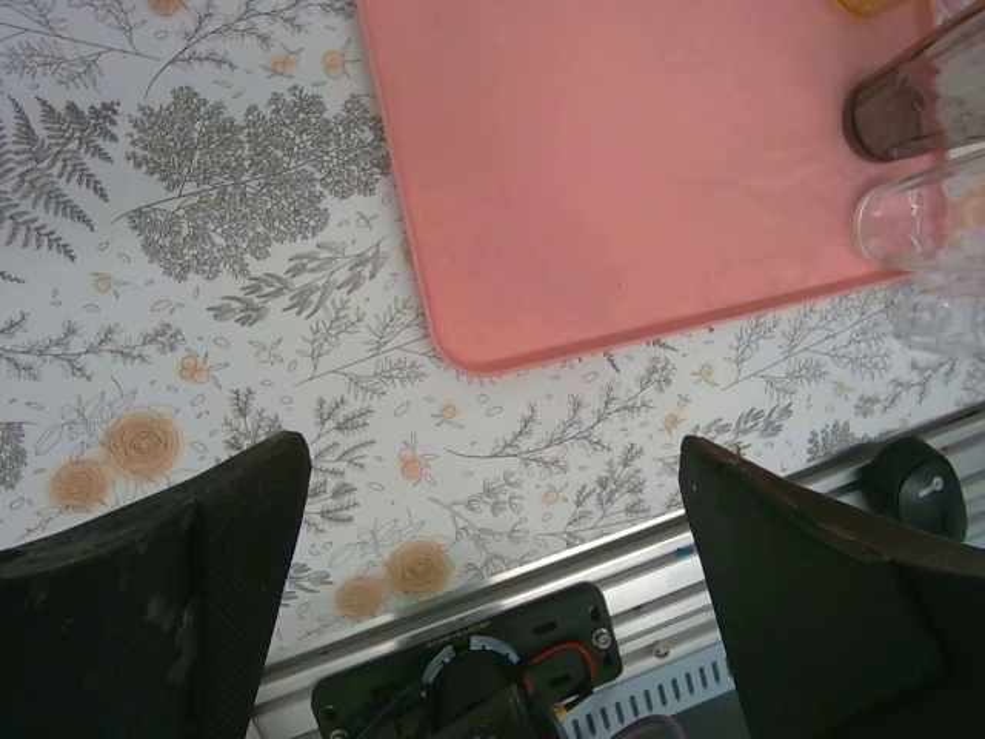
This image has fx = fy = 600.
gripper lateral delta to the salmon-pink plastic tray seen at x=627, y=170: 8.5 cm right
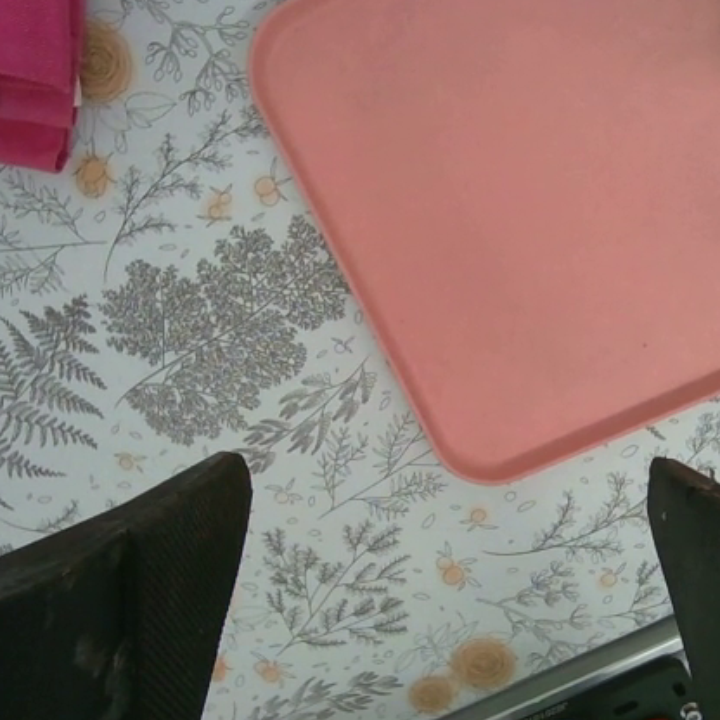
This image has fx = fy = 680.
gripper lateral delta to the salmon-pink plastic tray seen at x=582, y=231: 7.0 cm right
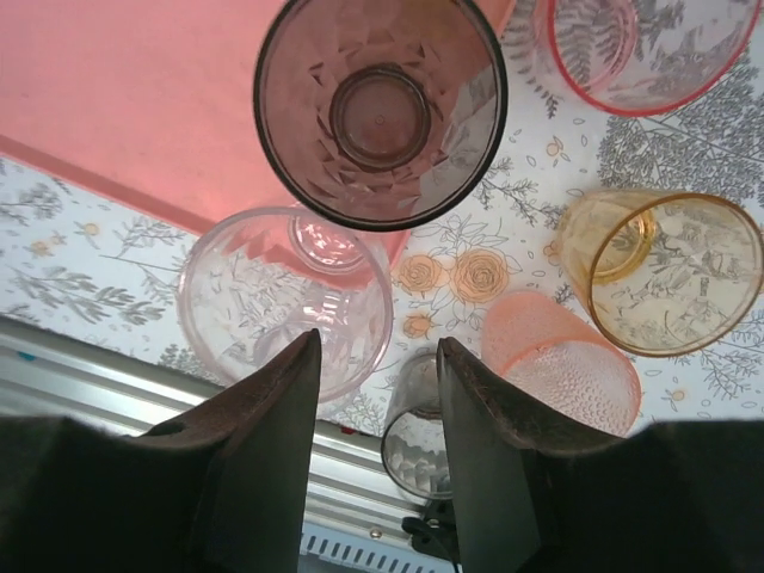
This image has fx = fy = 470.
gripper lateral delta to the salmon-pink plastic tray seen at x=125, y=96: 15.8 cm left
